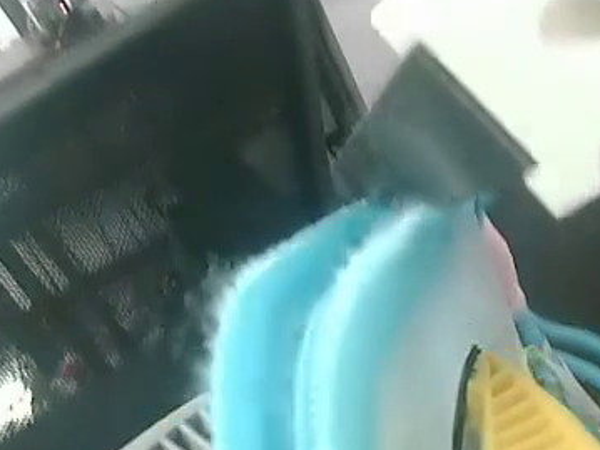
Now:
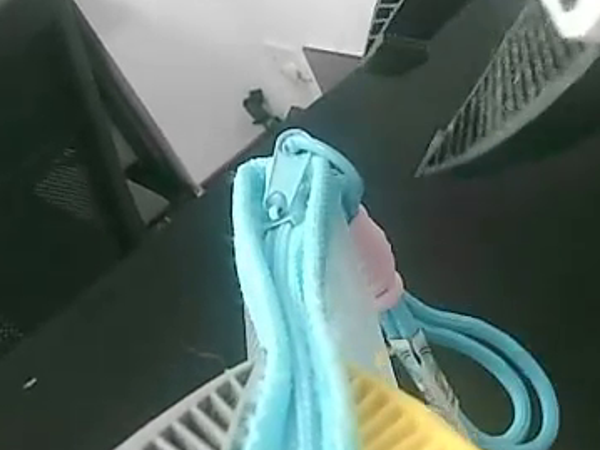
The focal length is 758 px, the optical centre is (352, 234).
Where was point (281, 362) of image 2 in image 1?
moved
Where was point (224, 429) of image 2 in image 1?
on the gripper
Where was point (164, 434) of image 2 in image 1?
on the gripper
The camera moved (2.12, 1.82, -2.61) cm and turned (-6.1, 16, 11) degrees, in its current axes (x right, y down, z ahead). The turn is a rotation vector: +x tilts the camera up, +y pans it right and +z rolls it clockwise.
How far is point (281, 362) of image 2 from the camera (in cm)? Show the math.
Match in image 1: it moved, so can't triangulate
Depth by eye ≈ 11.7 cm
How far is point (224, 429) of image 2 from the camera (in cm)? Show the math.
Match in image 1: it moves with the camera, so can't triangulate
Depth by eye ≈ 11.0 cm
